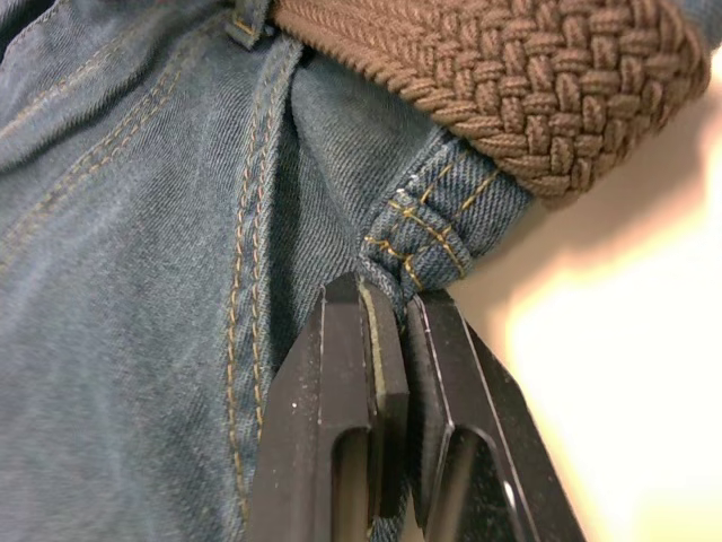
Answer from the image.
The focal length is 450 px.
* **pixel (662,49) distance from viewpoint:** 2.6 inches
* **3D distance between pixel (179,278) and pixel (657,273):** 4.2 inches
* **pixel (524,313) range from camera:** 3.8 inches
